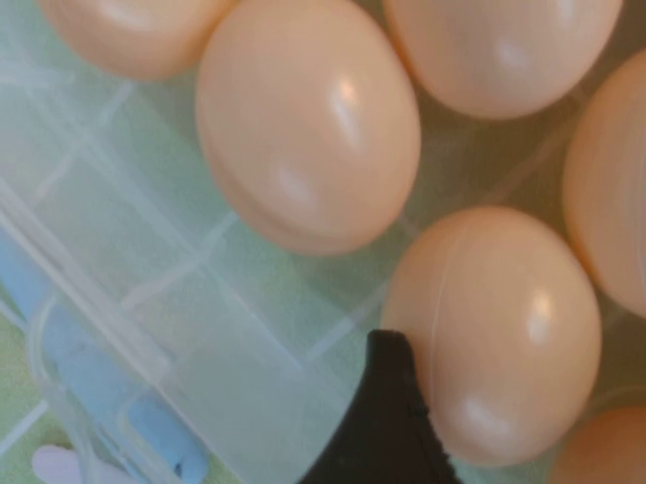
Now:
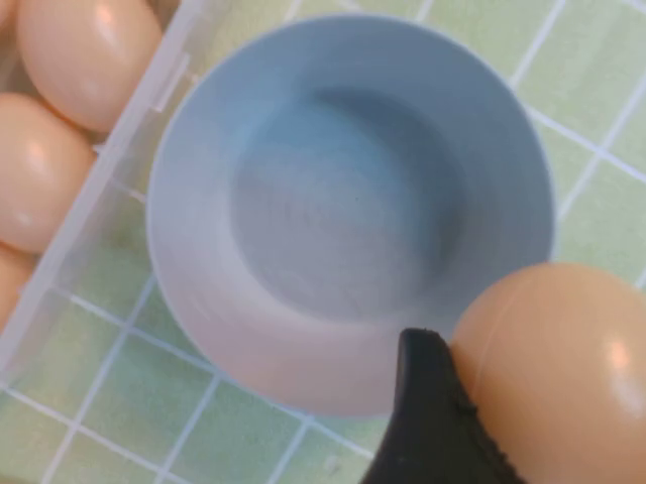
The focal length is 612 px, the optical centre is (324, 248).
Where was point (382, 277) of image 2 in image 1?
out of view
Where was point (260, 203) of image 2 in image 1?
out of view
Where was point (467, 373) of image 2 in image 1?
moved
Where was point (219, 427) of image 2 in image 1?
out of view
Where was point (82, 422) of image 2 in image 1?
out of view
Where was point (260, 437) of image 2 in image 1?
out of view
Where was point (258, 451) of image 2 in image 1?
out of view
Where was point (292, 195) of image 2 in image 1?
out of view
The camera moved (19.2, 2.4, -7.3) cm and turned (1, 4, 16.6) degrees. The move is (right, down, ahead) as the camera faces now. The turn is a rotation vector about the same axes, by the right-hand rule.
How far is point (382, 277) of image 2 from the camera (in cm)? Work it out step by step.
Same point in image 1: out of view, so can't triangulate
Estimated depth ~ 23.2 cm
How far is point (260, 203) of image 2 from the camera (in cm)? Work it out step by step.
Same point in image 1: out of view, so can't triangulate
Estimated depth ~ 22.9 cm
